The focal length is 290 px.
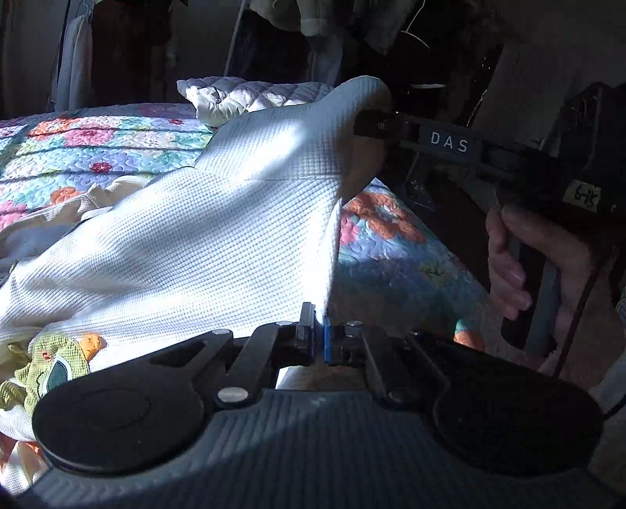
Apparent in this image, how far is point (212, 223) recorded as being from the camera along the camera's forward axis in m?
0.161

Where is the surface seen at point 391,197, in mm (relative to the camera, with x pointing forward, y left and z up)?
(677, -177, 110)

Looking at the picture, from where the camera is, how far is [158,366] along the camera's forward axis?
0.065 metres

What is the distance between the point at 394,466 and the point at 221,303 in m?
0.145

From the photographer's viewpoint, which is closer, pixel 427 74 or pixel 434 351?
pixel 434 351

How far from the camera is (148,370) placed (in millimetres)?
62

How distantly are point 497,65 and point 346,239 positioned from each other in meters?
3.362

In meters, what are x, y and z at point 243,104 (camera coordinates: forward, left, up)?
(0.730, 0.204, 0.384)

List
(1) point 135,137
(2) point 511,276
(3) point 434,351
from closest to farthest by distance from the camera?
(3) point 434,351, (2) point 511,276, (1) point 135,137

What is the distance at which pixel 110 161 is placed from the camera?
0.465 metres

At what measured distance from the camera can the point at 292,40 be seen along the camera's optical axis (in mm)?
1082

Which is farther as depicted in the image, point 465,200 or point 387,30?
point 465,200

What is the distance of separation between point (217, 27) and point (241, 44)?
144 millimetres

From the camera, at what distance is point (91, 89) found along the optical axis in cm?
77.4

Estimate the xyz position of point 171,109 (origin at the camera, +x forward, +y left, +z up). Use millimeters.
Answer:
(786, 465, 429)

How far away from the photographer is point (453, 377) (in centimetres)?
6.2

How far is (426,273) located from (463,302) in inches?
3.29

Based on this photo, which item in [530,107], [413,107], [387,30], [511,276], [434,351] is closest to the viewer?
[434,351]

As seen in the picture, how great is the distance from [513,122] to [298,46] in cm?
249.6

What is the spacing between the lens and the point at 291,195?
155 mm

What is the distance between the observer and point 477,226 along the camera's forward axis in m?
2.351

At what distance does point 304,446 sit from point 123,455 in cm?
3.6

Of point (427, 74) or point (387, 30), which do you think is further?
point (427, 74)
